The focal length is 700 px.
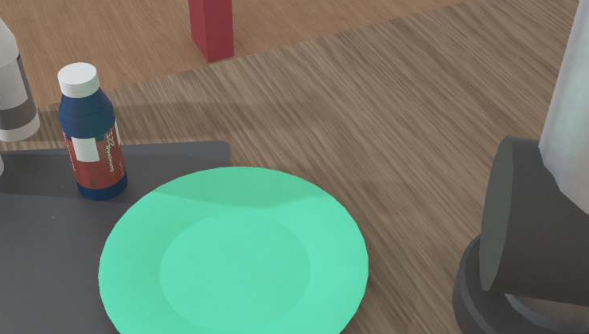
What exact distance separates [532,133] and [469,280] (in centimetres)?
24.2

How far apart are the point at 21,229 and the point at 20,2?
7.699ft

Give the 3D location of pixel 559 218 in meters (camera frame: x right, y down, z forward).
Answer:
(0.160, 0.031, 0.420)

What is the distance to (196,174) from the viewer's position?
2.032 feet

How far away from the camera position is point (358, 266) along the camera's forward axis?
0.547 meters

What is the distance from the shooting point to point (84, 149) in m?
0.575

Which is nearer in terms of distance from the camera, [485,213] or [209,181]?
[485,213]

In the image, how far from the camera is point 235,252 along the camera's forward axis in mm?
571

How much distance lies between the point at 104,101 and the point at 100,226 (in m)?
0.108

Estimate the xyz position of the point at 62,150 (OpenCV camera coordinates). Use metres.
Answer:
(-0.222, -0.016, 0.665)

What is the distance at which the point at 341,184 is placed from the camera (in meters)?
0.639

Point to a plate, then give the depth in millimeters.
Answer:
(233, 269), 558 millimeters

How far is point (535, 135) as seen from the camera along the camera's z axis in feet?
2.279

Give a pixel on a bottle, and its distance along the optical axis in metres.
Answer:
(91, 134), 0.566 metres

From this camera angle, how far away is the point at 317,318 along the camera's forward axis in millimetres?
515

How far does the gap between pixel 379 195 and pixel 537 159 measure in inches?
8.15

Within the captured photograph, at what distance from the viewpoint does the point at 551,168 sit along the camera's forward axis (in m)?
0.429
